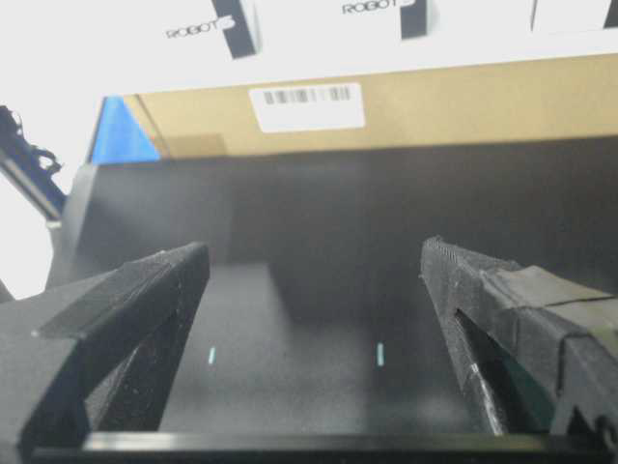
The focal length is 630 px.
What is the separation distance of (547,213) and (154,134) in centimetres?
26.5

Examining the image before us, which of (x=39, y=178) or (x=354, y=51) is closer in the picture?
(x=354, y=51)

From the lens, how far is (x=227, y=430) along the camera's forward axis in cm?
34.4

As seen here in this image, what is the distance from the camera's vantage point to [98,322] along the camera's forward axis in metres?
0.091

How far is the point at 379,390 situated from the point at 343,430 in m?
0.030

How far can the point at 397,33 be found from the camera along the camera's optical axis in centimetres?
32.2

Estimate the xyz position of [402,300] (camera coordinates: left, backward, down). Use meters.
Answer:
(-0.057, -0.371, 0.035)

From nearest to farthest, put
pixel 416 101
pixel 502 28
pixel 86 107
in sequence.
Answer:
pixel 502 28 < pixel 416 101 < pixel 86 107

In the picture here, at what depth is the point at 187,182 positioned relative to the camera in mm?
444

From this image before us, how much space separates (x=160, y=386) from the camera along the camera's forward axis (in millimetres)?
132

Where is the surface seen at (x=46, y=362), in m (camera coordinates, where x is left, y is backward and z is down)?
(0.032, -0.078, 0.015)

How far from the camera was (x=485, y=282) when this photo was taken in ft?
0.379

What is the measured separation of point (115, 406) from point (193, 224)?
0.317 meters

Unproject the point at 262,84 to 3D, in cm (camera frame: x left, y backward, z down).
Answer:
(2.6, -38.7, -9.6)

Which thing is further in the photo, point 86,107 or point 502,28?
point 86,107

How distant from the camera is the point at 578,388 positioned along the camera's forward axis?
3.26 inches

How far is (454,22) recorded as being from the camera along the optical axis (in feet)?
1.039

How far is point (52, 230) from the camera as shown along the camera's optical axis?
0.470 metres

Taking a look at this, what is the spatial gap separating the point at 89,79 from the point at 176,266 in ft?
0.890

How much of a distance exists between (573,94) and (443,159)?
8.8cm

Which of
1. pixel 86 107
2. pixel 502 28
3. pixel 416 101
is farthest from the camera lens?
pixel 86 107

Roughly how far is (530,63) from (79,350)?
344 mm
